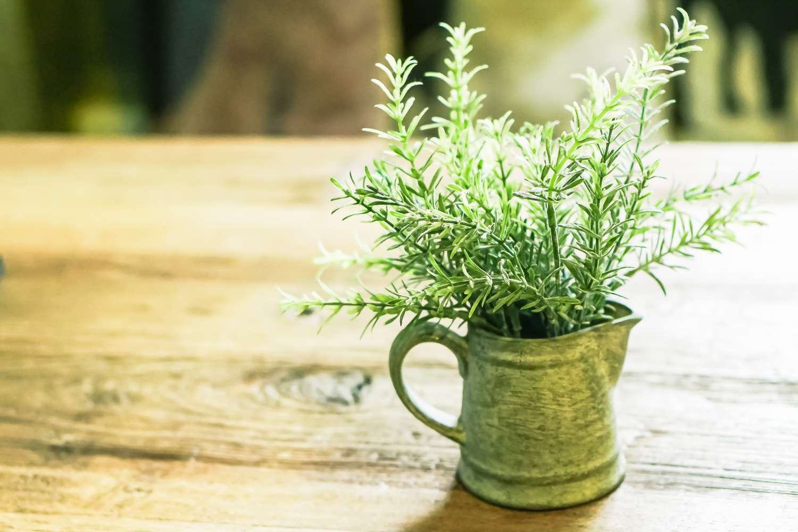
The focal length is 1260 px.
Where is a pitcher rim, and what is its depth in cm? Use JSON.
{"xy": [562, 337], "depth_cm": 55.9}
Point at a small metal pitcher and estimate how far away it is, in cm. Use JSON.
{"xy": [530, 410], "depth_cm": 56.9}
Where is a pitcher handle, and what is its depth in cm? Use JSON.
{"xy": [408, 395], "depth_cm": 59.9}
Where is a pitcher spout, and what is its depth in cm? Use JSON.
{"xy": [616, 341], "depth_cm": 57.5}
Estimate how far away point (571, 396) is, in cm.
56.9
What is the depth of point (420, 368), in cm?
74.0
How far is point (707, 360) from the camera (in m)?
0.724
